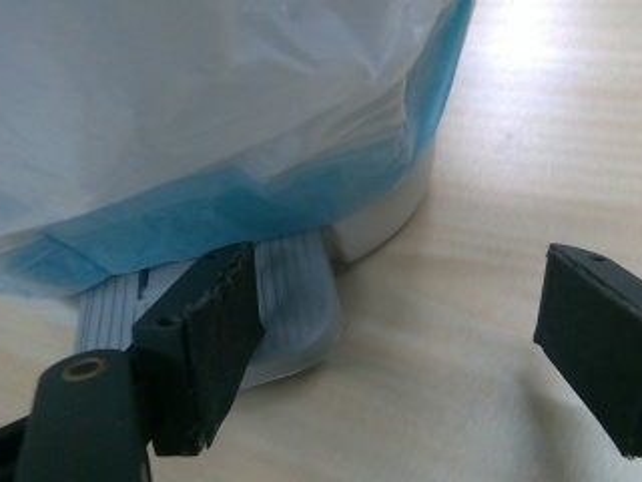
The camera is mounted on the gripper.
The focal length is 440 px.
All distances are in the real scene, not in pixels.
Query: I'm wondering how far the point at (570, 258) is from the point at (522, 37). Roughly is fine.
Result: 157 millimetres
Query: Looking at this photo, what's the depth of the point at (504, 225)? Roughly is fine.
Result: 140 millimetres
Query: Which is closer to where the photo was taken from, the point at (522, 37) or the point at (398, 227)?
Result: the point at (398, 227)
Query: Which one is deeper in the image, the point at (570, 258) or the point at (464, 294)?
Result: the point at (464, 294)
